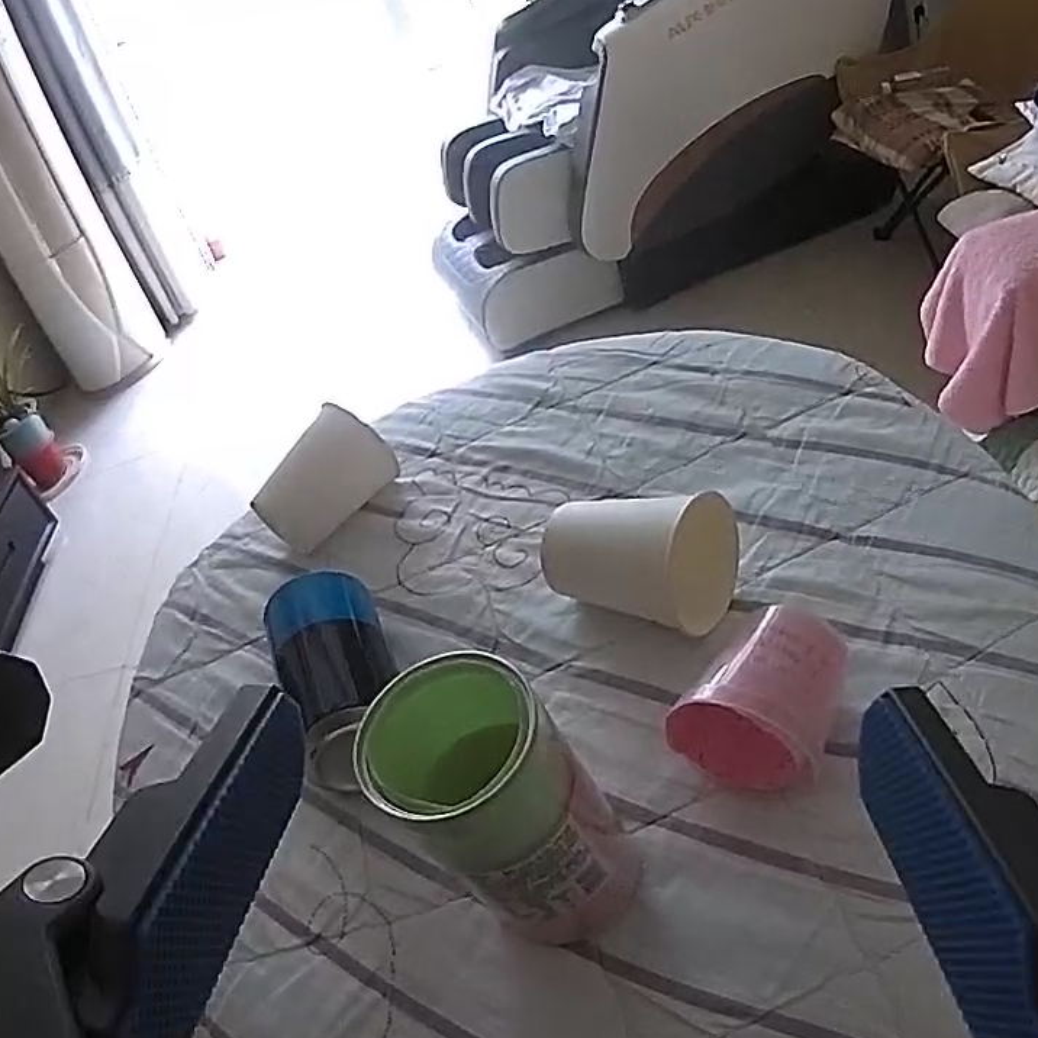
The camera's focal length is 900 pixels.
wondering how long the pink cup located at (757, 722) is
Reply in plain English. About 3.3 inches.
